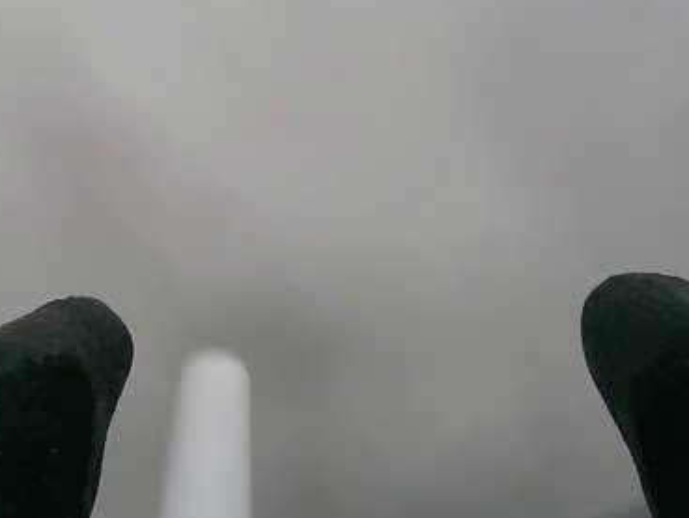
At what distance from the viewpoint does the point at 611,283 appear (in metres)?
0.122

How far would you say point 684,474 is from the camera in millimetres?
79

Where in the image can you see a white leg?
(204, 515)

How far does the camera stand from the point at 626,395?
90 mm

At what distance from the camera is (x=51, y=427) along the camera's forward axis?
0.248 feet
